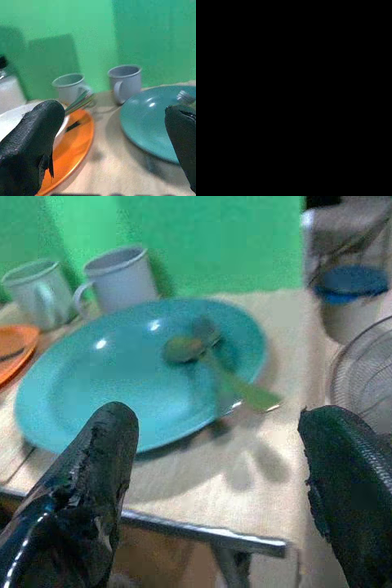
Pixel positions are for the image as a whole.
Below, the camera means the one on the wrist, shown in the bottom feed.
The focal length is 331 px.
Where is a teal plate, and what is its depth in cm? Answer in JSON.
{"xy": [136, 371], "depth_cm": 32.6}
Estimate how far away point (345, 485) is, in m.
0.073
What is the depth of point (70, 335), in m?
0.363
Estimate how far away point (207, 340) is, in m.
0.321
